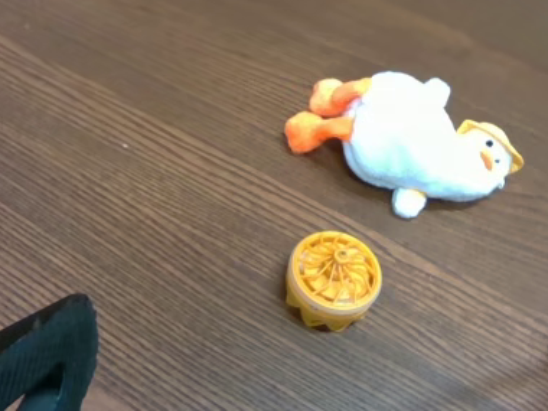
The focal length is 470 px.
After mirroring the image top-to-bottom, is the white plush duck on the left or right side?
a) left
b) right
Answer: b) right
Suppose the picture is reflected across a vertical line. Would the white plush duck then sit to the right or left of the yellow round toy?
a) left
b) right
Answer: a) left
